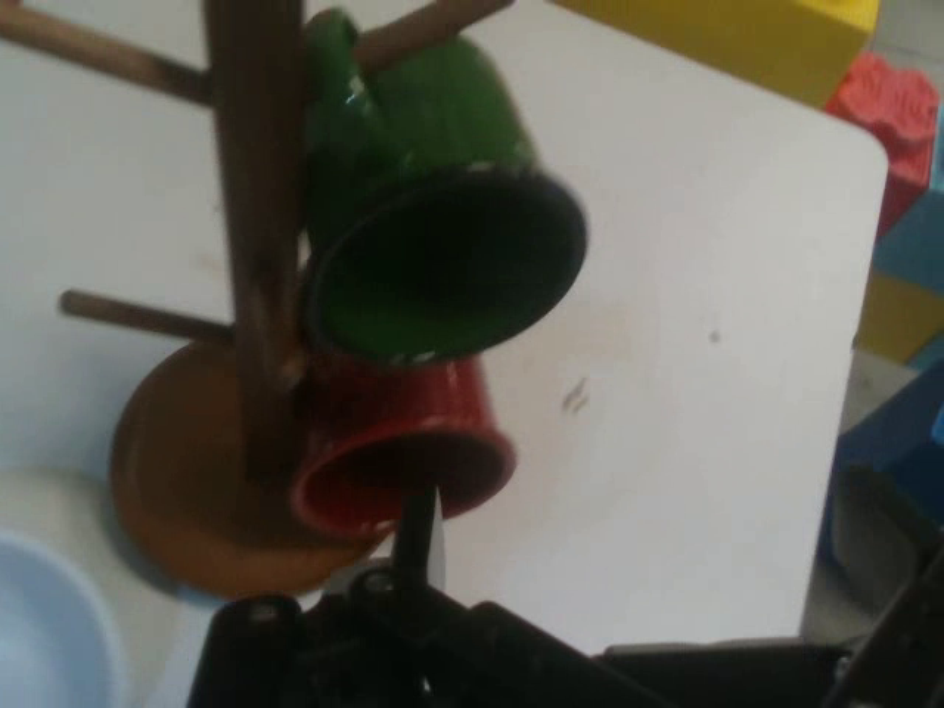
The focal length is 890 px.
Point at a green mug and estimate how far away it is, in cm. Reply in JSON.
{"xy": [447, 244], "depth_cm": 32.2}
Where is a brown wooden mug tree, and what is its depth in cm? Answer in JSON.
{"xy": [208, 435], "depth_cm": 45.0}
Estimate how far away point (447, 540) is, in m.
0.467
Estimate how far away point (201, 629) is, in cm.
42.7
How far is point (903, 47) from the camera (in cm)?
180.8
